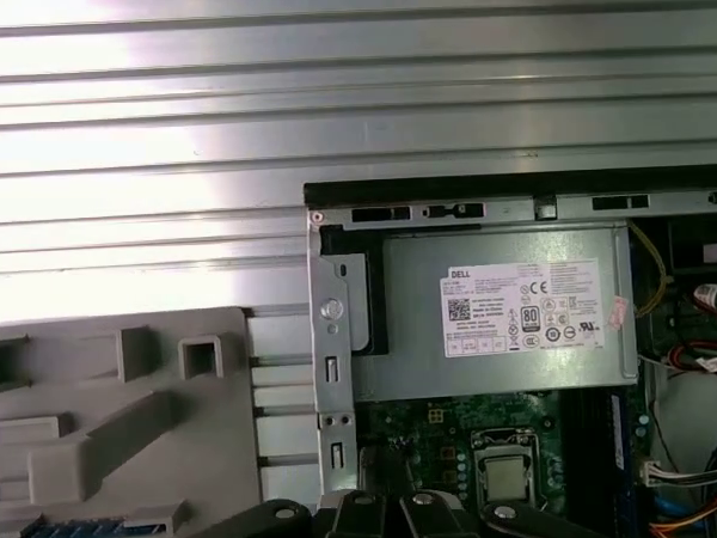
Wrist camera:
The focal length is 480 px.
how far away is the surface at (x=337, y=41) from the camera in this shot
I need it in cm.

Roughly 38.7 cm

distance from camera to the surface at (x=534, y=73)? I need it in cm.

Roughly 39.0 cm

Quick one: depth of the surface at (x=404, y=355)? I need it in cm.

Roughly 22.4 cm

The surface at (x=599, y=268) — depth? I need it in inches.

Roughly 9.0 in

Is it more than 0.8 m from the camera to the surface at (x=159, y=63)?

No

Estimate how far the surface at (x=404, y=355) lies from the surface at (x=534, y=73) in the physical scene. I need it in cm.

Roughly 28.8 cm

